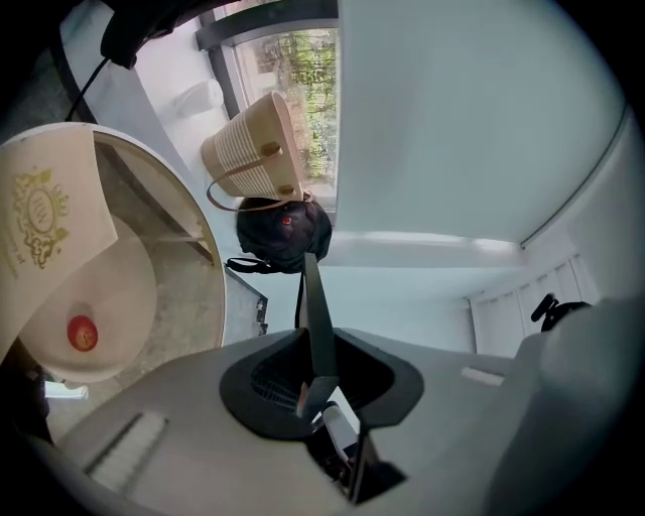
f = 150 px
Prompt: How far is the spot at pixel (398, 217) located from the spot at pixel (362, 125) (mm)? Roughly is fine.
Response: It comes to 480 mm.

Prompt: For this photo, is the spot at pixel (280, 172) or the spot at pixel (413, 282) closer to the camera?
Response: The spot at pixel (280, 172) is the nearer one.

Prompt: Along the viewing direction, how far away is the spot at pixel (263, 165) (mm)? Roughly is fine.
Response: It's about 363 mm away.

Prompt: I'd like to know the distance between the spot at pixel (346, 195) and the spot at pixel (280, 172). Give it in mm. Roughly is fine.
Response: Close to 311 mm.

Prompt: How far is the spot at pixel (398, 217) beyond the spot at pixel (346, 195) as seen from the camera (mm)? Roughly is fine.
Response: It's 100 mm farther away.

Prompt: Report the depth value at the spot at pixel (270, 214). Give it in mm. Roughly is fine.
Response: Somewhere near 495 mm.

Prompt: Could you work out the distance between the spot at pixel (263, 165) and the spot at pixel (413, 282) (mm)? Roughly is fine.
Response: ~1128 mm

